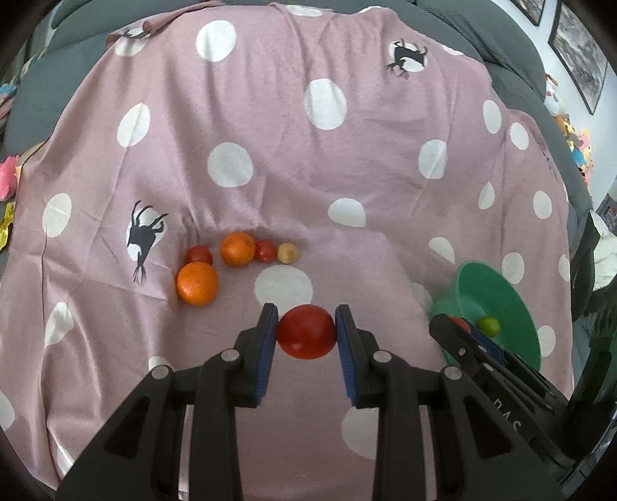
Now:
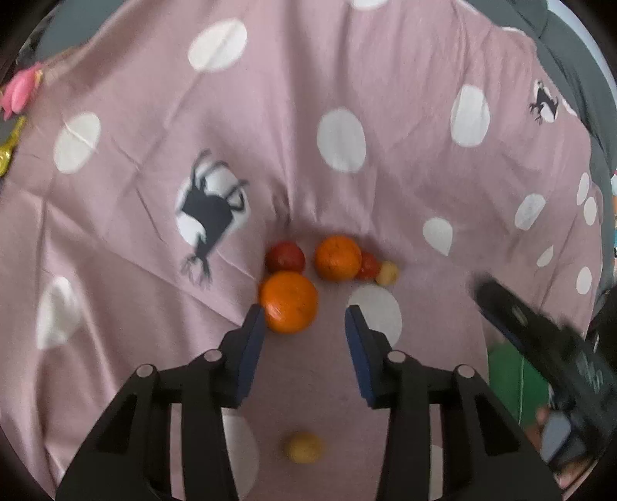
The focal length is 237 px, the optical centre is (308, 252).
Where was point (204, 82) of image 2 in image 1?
[130, 154]
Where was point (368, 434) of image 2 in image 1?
[291, 387]
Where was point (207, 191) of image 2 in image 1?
[140, 225]
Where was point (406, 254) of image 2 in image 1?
[302, 233]
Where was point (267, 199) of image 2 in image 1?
[179, 220]
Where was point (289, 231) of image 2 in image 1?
[198, 238]
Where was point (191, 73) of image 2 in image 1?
[121, 150]
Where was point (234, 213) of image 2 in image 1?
[156, 234]
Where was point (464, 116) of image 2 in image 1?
[320, 105]
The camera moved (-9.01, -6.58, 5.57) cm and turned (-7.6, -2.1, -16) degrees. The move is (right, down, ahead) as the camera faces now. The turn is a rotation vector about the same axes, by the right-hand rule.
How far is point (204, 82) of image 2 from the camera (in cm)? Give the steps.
Match in image 1: (130, 154)
Lens distortion: too large to triangulate
Estimated depth ≈ 17.5 cm
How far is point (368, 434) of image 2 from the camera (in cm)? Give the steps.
Match in image 1: (291, 387)
Lens distortion: too large to triangulate
Estimated depth ≈ 15.3 cm
